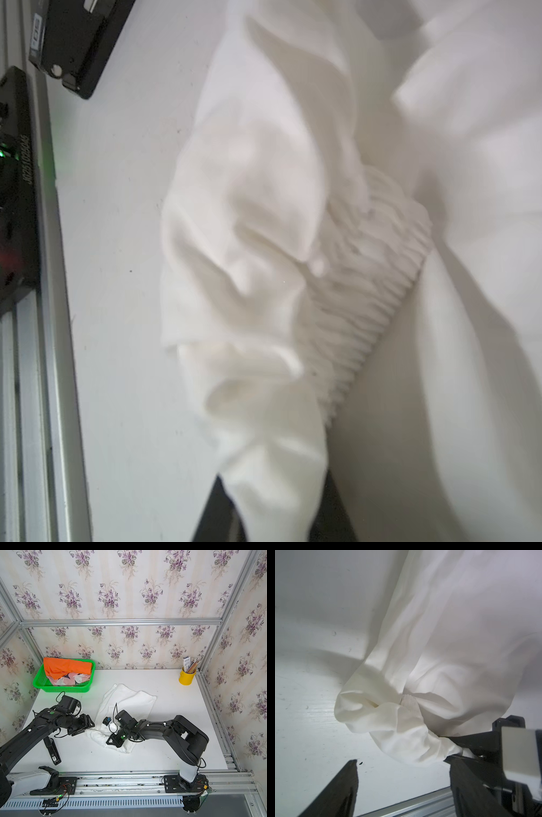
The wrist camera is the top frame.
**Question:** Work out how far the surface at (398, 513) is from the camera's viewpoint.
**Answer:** 0.109 metres.

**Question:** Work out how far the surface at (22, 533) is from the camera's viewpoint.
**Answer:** 0.193 metres.

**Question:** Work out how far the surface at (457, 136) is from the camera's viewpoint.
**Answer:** 0.106 metres.

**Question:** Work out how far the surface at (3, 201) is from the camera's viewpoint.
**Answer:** 0.241 metres.

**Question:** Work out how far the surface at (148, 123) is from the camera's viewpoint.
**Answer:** 0.188 metres.

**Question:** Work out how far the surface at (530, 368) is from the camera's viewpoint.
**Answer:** 0.094 metres.

